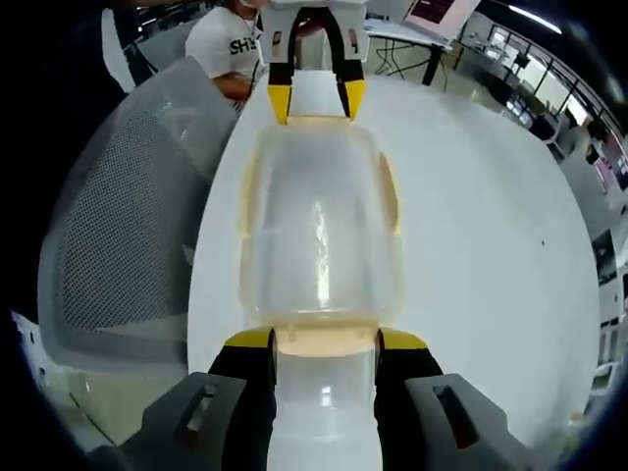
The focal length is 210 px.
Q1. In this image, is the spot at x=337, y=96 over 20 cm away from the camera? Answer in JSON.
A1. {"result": true}

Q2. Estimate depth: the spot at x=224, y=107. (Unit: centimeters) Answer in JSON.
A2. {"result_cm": 29.8}

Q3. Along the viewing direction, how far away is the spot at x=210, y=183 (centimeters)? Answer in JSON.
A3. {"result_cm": 28.5}

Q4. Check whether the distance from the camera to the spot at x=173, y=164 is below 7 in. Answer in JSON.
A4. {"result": false}

